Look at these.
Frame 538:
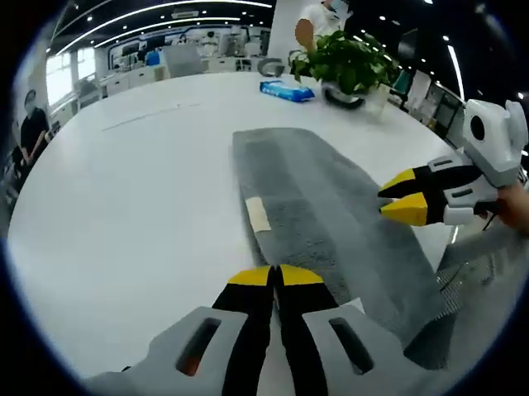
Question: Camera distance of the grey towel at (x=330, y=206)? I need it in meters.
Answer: About 0.171 metres

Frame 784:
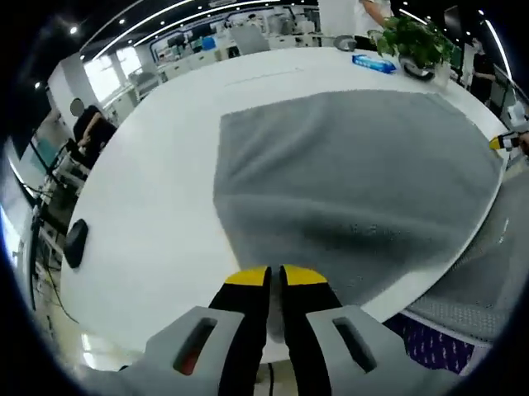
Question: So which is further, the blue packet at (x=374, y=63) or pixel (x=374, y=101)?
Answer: The blue packet at (x=374, y=63)

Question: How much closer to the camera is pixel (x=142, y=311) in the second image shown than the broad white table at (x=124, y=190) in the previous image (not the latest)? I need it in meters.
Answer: 0.062 metres

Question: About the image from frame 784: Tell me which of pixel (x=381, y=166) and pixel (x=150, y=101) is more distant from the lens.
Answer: Pixel (x=150, y=101)

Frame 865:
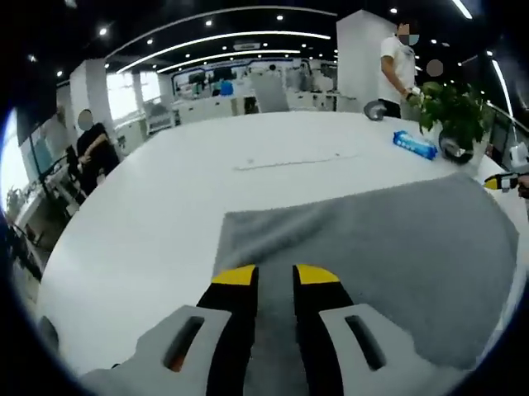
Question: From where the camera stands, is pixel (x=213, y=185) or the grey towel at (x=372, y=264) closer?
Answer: The grey towel at (x=372, y=264)

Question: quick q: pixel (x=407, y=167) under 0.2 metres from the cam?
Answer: No

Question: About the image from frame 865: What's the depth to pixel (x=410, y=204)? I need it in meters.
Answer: About 0.227 metres

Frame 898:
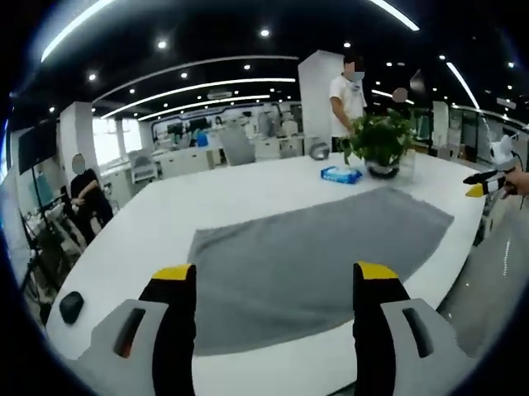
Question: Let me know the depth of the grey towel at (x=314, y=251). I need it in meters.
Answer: About 0.331 metres

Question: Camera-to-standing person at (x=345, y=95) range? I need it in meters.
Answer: About 1.418 metres

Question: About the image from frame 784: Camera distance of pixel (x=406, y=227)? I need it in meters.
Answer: About 0.124 metres

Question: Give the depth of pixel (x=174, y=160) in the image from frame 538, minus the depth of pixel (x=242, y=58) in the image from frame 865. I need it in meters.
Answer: -4.493 metres

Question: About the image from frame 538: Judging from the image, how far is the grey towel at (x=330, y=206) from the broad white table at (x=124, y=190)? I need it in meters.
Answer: About 0.254 metres

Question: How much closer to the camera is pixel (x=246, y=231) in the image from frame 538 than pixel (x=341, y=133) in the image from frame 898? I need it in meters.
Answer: 1.401 metres

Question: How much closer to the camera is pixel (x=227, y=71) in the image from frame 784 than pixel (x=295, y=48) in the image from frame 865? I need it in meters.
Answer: 3.975 metres

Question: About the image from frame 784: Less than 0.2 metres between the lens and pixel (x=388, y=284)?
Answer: Yes

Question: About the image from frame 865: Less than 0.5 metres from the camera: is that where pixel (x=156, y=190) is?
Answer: Yes

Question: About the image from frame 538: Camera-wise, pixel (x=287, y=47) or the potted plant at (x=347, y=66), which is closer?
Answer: The potted plant at (x=347, y=66)

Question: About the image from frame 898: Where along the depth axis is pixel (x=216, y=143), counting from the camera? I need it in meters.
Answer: About 3.033 metres

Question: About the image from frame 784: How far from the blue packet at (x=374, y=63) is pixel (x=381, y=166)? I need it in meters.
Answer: About 0.566 metres

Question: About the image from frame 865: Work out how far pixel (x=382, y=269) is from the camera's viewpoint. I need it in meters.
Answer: About 0.147 metres

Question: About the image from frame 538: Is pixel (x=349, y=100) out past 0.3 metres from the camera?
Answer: Yes

